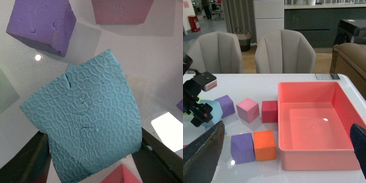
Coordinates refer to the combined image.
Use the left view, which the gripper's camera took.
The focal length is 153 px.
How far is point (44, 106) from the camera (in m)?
0.083
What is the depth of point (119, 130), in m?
0.080
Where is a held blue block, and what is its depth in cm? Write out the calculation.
Location: (87, 122)
Opposite edges: (63, 73), (111, 164)
Size in the image = sqrt((111 - 63)^2 + (164 - 73)^2) = 103 px
Physical size: about 5.5 cm
Distance = focal length * physical size / size in the image = 153 * 5.5 / 103 = 8.2 cm
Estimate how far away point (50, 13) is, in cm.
16.7
